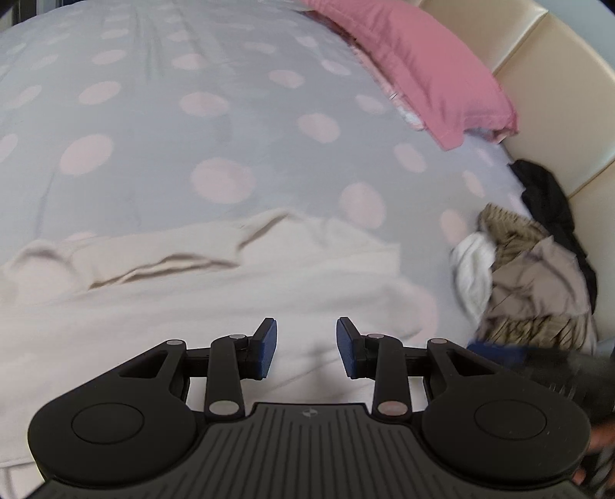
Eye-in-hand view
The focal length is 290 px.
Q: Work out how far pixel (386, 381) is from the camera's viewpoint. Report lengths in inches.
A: 2.8 inches.
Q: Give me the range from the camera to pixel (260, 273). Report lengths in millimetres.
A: 258 millimetres.
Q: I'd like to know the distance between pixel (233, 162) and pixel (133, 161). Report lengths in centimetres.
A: 11.7 centimetres.
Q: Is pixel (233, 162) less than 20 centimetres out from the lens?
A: No.
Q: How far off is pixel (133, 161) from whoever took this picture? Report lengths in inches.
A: 10.3 inches.
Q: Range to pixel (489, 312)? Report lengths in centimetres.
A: 31.6 centimetres.
